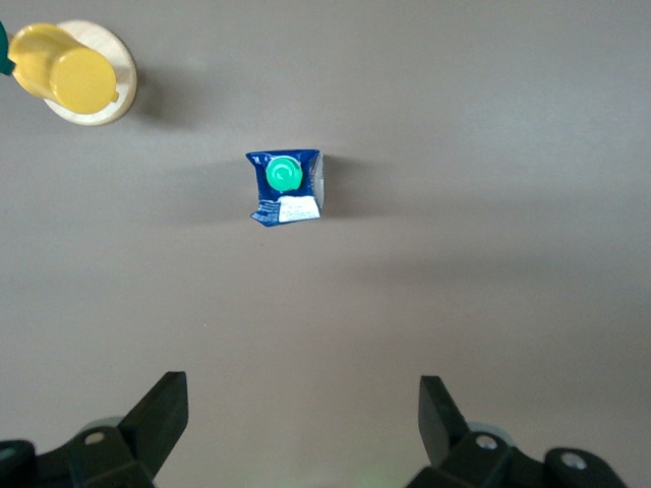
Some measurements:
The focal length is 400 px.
1. up or down in the cam view to aim at the green screw cap at (x=283, y=170)
up
2. How much does the wrist need to advance for the fingertips to be even with the green screw cap at (x=283, y=170) (cm)?
20.9 centimetres
3. The green screw cap at (x=283, y=170), left or right of the fingertips, and how much (cm)?
left 3.2 centimetres
